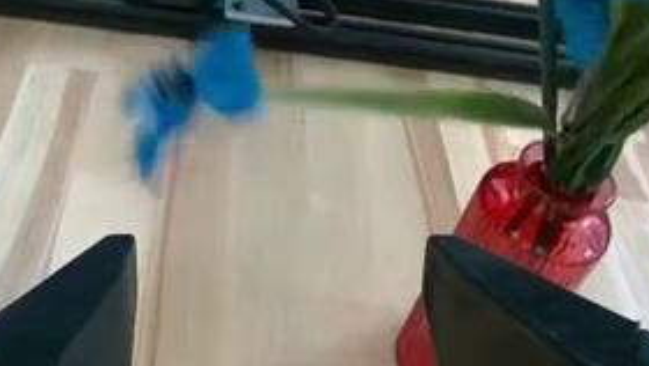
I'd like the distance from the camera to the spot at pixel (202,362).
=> About 34.1 centimeters from the camera.
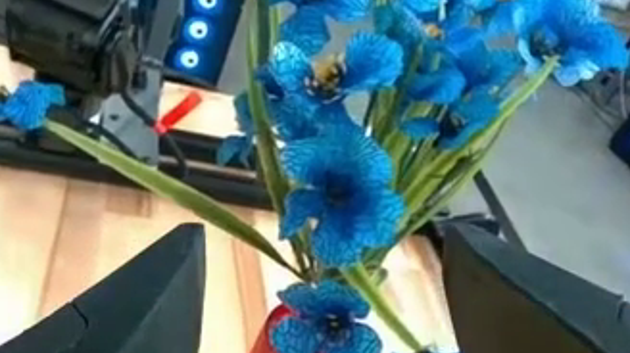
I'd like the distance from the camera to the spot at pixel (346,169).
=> About 16.4 centimeters from the camera.
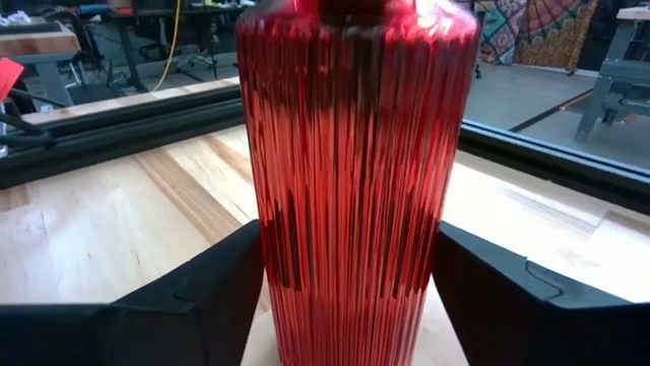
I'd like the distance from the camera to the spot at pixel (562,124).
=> About 249.0 centimeters from the camera.
